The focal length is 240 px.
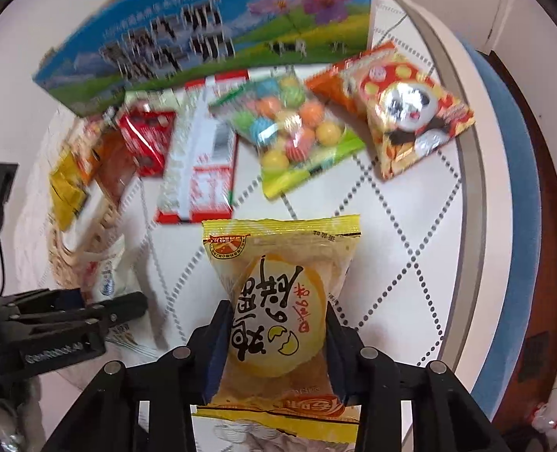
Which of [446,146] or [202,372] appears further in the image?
[446,146]

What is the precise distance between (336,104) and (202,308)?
0.175 m

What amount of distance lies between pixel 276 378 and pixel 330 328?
30 mm

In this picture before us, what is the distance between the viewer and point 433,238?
12.2cm

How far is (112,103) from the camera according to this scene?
0.193m

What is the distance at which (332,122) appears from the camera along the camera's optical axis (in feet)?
0.464

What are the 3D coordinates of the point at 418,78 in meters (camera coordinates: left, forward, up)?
(-0.086, 0.109, 0.094)

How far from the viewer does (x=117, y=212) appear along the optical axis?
0.198m

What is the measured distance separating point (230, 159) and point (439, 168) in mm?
138

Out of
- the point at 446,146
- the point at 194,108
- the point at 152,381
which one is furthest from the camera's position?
the point at 194,108

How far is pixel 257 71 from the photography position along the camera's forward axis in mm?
171

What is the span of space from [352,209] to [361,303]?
5.6 centimetres

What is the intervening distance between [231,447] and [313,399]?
0.133 m

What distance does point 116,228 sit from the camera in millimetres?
196

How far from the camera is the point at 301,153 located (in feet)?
0.471

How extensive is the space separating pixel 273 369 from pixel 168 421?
5.0 centimetres

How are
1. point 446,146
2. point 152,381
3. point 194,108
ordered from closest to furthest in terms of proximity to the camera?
point 152,381 → point 446,146 → point 194,108

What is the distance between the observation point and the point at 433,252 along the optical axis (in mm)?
121

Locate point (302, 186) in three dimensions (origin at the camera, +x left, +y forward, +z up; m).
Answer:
(-0.015, 0.150, 0.025)

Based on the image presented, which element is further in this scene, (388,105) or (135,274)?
(135,274)

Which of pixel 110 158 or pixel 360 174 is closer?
pixel 360 174

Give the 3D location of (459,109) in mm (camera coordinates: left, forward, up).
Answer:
(-115, 107, 78)

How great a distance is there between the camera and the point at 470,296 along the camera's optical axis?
109mm
